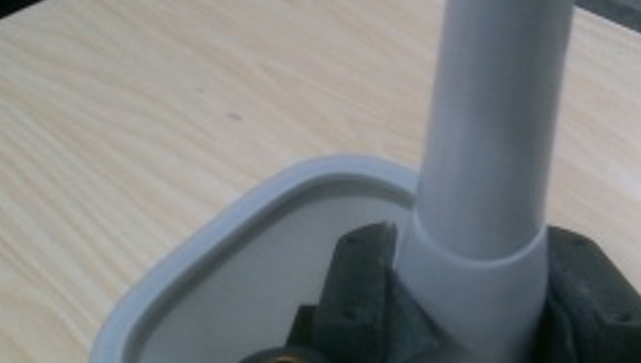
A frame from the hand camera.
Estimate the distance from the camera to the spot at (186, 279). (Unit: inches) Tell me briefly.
Approximately 4.7 in.
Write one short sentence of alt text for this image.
A grey cylindrical post stands between black gripper parts above a grey rimmed base on a light wood-grain surface.
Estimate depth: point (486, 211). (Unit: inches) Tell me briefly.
Somewhere near 3.0 in.
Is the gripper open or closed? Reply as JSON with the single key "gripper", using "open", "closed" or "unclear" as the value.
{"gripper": "closed"}
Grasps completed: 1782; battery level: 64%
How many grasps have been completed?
1782 grasps
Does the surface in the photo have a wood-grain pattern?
Yes, the light surface shows a wood-grain pattern.
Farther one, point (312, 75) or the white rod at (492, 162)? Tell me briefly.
Point (312, 75) is farther.
